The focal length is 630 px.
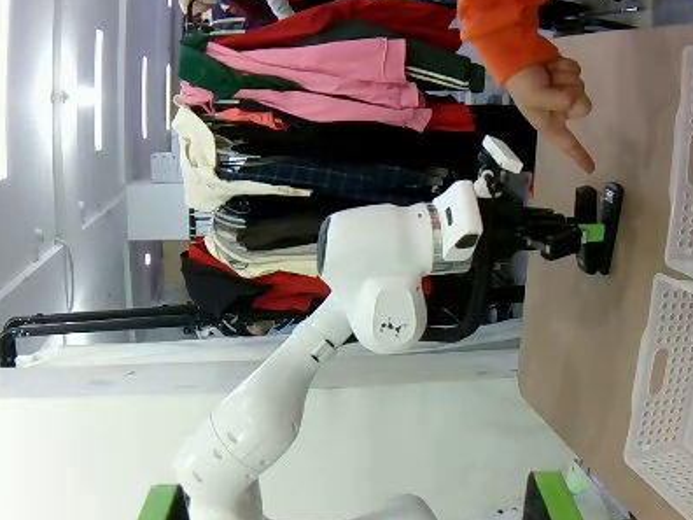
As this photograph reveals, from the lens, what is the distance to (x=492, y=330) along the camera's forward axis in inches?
104.75

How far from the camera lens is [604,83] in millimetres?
774

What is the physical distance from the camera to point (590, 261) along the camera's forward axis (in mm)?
777

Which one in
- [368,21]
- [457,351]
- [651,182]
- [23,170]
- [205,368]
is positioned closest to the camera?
[651,182]

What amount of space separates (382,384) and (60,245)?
3004 mm

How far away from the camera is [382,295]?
2.367ft

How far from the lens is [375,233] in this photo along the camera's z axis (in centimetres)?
70.6

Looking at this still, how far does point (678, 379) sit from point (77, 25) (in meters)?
4.999

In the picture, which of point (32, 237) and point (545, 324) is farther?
point (32, 237)

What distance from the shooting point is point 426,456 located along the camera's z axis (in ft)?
7.177

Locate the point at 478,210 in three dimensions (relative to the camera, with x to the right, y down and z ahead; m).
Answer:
(0.143, -0.054, 0.681)

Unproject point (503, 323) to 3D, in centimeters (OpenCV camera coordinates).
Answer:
(69.6, 27.5, 276.5)

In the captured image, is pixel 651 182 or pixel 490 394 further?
pixel 490 394

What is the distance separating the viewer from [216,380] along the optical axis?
2014 millimetres

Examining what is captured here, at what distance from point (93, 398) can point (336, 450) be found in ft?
2.760

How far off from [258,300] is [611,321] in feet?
5.156

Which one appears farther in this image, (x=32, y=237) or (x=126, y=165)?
(x=126, y=165)

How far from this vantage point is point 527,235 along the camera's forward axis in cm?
72.8

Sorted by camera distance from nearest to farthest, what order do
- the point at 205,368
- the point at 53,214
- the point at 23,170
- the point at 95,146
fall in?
1. the point at 205,368
2. the point at 23,170
3. the point at 53,214
4. the point at 95,146

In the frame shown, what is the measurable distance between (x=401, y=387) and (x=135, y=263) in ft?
16.249

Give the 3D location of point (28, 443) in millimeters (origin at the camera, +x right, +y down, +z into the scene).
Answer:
(-1045, 586, 1848)

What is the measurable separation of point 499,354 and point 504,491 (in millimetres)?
529

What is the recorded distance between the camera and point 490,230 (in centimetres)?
70.5
